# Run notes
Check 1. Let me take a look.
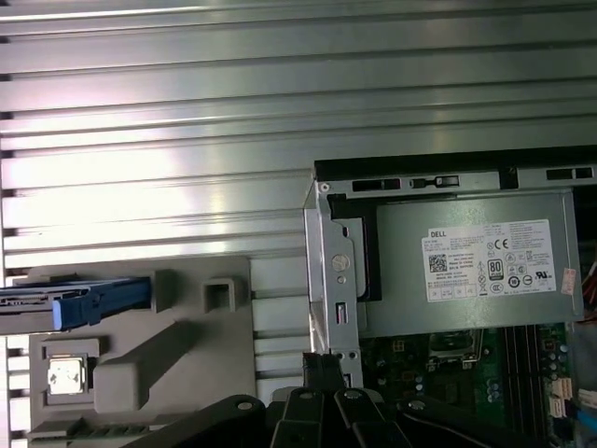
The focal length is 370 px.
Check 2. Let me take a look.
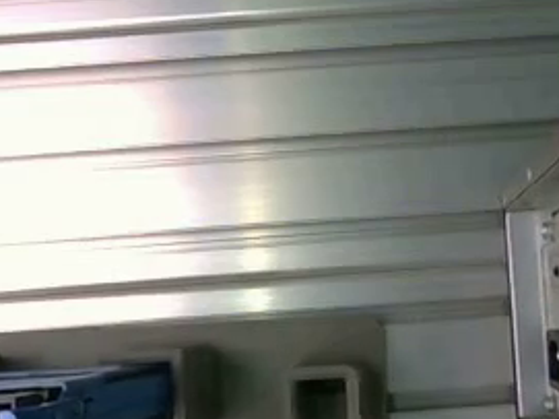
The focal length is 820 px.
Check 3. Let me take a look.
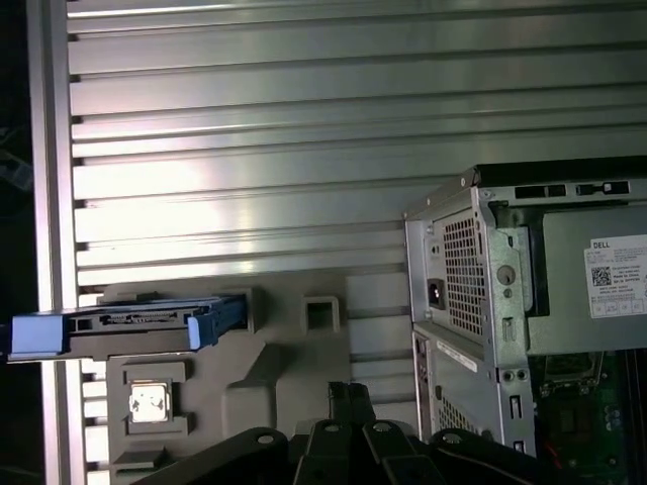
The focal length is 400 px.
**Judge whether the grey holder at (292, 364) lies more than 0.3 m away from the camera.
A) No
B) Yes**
B

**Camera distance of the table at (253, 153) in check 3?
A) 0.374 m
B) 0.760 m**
A

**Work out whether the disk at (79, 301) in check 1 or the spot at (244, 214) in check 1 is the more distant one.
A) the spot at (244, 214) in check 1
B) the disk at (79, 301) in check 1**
A

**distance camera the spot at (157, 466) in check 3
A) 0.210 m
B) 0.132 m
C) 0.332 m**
C

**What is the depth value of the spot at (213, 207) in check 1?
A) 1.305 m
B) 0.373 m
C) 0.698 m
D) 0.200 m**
B

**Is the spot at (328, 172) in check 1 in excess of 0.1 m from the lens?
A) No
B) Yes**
B

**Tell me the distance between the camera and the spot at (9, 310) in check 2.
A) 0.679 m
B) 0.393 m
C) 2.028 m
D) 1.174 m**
B

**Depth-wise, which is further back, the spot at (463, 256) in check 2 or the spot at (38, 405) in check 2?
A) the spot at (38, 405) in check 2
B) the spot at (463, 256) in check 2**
B

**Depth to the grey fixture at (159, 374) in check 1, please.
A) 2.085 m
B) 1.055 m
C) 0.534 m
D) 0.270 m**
D

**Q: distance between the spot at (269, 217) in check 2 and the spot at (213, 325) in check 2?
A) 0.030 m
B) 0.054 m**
B

